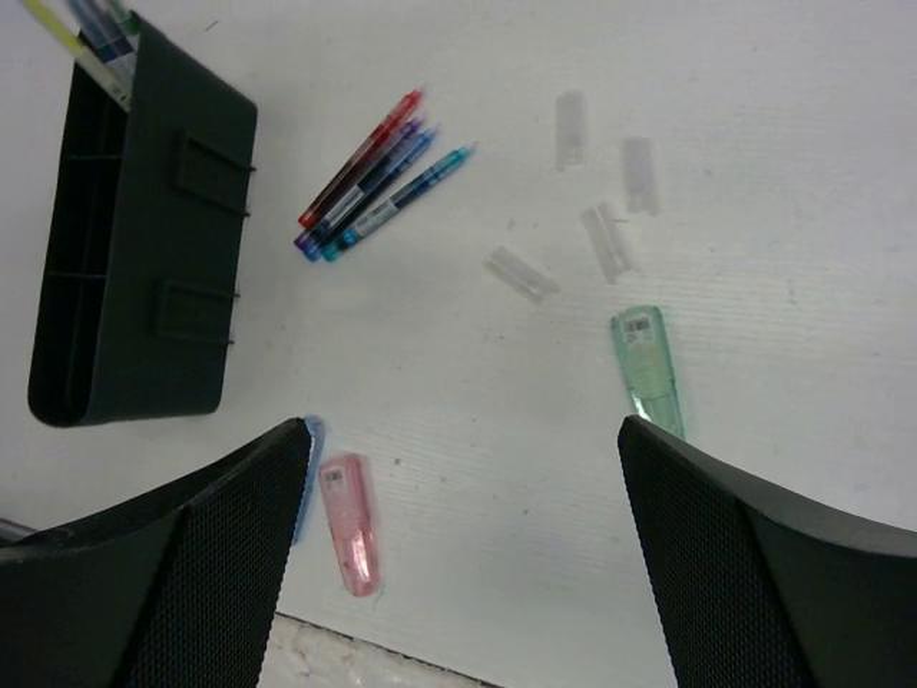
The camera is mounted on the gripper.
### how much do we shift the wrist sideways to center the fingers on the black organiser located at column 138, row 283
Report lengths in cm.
19 cm to the left

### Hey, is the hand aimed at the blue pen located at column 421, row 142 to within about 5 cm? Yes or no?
No

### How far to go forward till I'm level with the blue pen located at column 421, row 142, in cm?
25 cm

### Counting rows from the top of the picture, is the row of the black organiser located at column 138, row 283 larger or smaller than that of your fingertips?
Smaller

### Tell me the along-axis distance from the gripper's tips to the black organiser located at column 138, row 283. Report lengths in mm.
156 mm

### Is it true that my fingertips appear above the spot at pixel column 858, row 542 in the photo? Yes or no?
Yes

